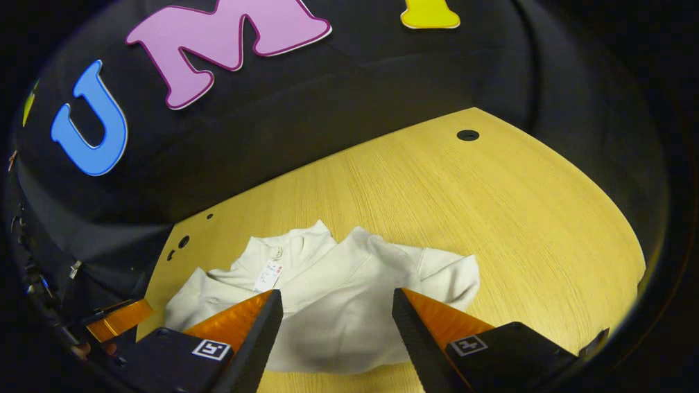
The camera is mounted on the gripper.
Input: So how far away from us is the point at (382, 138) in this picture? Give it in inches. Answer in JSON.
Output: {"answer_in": 23.3}
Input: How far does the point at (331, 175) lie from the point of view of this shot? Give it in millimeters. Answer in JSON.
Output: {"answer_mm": 535}
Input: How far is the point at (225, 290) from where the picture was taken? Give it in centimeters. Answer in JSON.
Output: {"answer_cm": 34.0}
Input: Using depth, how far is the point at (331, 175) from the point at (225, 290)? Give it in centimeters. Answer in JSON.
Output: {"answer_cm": 37.9}
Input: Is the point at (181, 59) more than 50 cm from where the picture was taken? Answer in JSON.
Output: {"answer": false}
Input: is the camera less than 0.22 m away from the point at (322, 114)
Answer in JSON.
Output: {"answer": false}
